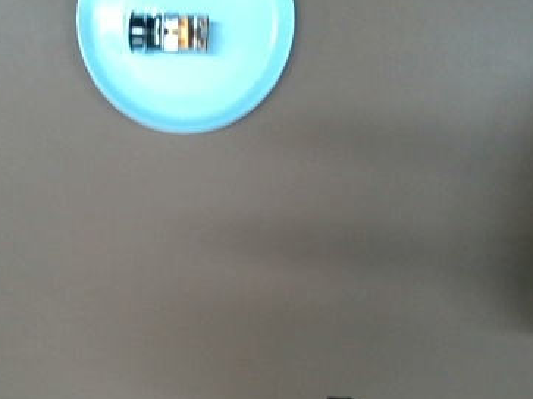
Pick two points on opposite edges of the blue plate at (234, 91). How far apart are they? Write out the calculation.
Real size ≈ 18.6 cm
Edge pixels: (77, 18), (294, 18)
Size in the image = 294 − 77 = 217 px
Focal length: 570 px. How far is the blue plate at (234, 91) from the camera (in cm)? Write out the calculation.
Depth = focal length × real size ÷ size in the image = 570 × 18.6 ÷ 217 = 48.9 cm
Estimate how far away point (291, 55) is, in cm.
50.6
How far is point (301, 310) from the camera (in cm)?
56.7
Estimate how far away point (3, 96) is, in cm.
52.2
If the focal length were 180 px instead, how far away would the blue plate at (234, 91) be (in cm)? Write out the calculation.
Depth = focal length × real size ÷ size in the image = 180 × 18.6 ÷ 217 = 15.4 cm
